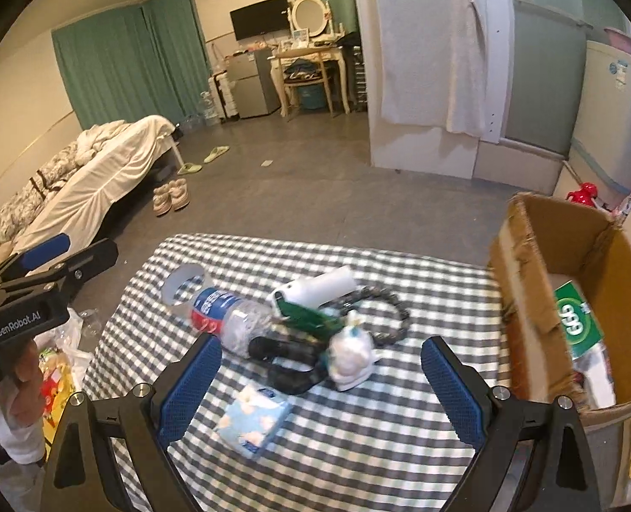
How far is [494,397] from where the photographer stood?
6.0cm

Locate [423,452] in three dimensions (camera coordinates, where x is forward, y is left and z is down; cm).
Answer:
(17.8, -10.0, 18.4)

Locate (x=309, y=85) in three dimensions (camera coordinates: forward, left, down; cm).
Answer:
(223.8, 6.6, -172.5)

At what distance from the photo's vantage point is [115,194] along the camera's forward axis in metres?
1.437

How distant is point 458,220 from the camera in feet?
3.566

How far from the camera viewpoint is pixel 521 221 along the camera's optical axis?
8.77 inches

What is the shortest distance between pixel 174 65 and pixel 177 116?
863mm

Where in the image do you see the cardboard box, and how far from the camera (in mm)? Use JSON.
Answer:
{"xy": [530, 301], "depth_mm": 187}

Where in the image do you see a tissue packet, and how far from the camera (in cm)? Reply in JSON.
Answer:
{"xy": [255, 419], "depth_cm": 21.3}

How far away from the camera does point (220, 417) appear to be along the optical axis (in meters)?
0.236

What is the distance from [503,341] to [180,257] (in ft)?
1.621

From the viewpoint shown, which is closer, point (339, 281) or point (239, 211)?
point (339, 281)

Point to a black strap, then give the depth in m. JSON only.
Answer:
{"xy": [289, 362], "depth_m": 0.269}

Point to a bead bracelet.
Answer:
(386, 314)

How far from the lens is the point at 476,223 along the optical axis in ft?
3.483

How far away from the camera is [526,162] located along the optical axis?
3.519 ft

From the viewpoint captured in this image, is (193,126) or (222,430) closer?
(222,430)

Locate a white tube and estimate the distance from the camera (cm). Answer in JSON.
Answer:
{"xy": [318, 288], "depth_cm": 29.4}

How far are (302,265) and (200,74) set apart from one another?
12.633 ft

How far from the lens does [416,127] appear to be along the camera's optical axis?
118.5 cm

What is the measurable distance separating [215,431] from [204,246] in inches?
12.07

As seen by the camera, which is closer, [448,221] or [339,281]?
[339,281]
